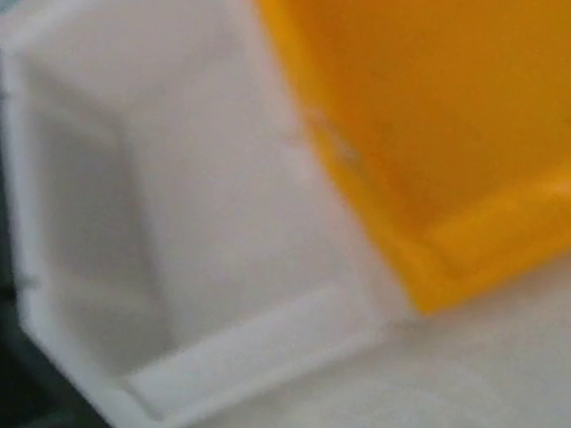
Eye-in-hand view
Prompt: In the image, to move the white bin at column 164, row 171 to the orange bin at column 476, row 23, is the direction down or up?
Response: Up

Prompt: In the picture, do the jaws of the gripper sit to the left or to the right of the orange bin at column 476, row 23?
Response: Left

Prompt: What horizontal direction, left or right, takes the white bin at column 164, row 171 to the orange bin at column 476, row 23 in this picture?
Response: Right

